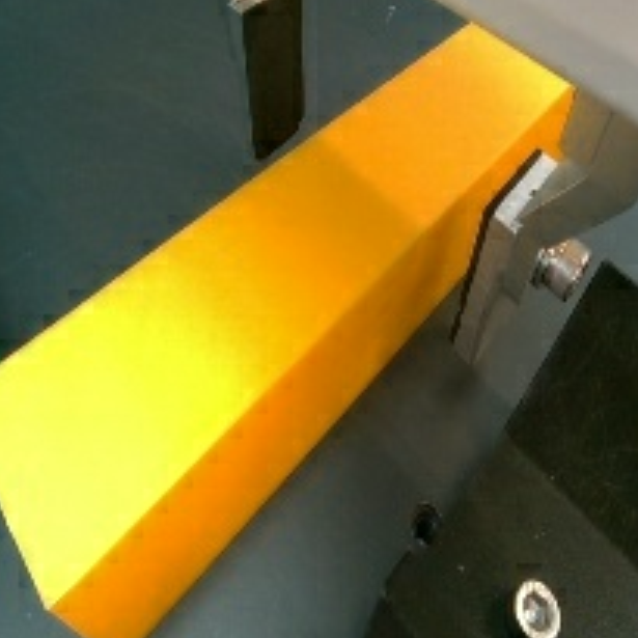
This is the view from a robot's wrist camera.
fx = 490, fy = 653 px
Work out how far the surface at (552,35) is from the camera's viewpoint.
Approx. 6 cm
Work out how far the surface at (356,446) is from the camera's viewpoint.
Approx. 13 cm
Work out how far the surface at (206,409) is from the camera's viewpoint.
Approx. 9 cm
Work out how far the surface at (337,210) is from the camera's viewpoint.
Approx. 12 cm
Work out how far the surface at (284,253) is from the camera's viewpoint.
Approx. 11 cm
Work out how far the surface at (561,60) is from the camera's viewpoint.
Approx. 6 cm
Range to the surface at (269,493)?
Approx. 12 cm
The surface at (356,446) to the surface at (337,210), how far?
Approx. 5 cm
